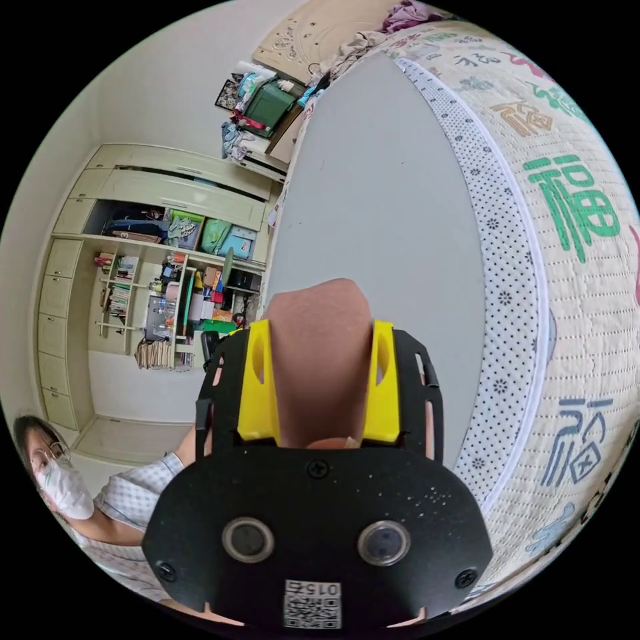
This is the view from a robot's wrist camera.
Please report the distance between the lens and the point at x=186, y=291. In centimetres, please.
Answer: 167.8 centimetres.
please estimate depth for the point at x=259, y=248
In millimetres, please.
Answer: 2029 millimetres or so.
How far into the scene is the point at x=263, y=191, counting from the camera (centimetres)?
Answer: Maybe 193.7 centimetres.
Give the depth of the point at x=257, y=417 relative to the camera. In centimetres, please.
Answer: Close to 6.3 centimetres.
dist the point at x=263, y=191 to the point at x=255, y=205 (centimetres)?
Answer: Roughly 21.7 centimetres.
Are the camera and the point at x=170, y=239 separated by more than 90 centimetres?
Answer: Yep.
